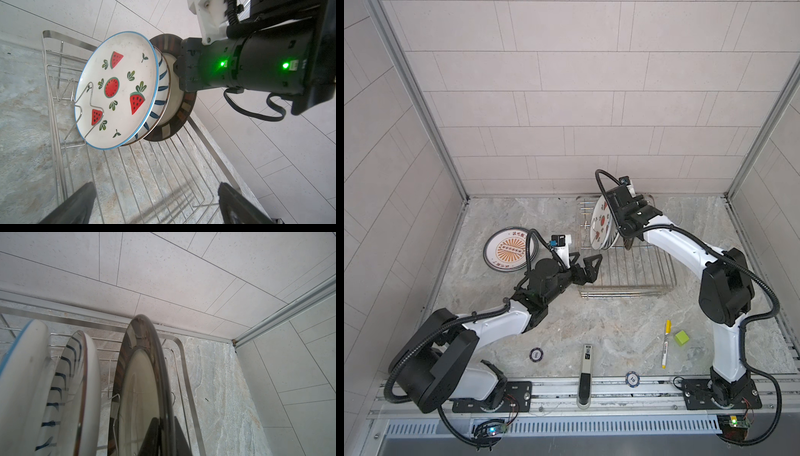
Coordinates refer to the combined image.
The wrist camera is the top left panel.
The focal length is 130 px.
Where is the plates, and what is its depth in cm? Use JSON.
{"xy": [117, 86], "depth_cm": 24.8}
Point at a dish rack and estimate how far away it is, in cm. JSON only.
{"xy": [147, 172], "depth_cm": 30.9}
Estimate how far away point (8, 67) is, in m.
0.278
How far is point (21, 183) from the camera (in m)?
0.182
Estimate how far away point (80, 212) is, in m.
0.074
